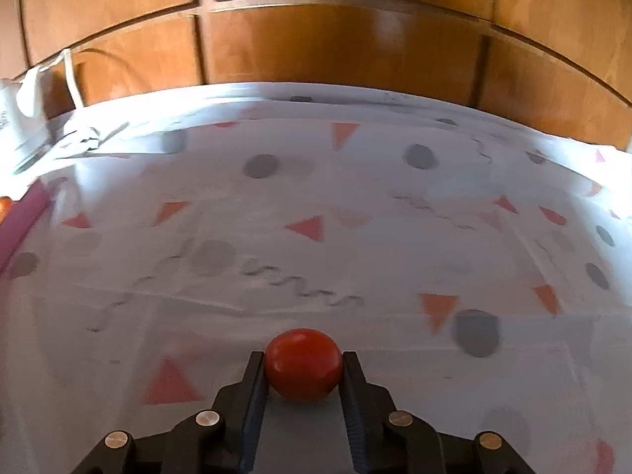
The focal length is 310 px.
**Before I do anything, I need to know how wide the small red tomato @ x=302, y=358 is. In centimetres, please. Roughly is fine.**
3 centimeters.

